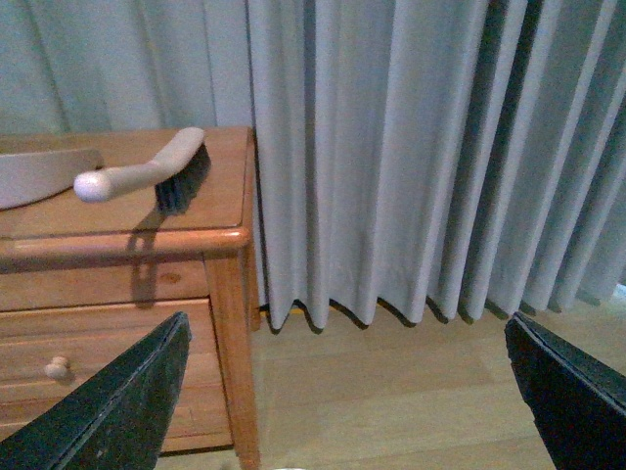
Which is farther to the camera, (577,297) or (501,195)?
(577,297)

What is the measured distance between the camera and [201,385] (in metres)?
0.539

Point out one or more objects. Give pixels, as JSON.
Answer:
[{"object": "brush", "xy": [148, 171]}]

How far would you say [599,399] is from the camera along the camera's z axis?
7.1 cm

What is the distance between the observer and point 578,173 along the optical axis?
2.841 feet

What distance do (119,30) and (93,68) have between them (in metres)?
0.089

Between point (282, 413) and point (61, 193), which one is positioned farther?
point (282, 413)

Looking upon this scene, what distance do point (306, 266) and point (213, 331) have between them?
1.585ft

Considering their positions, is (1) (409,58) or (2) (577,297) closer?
(1) (409,58)

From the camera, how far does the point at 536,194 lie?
880mm

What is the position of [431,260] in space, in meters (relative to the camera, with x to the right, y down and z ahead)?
(0.284, 0.051, 0.931)

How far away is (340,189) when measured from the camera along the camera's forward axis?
863 mm

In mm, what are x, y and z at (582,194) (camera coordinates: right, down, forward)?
(620, -104, 887)

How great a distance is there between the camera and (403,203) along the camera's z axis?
902 mm

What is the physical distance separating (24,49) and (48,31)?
0.049m

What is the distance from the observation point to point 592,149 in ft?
2.724

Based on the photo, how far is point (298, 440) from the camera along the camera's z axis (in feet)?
2.583

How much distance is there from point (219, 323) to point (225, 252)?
0.104 metres
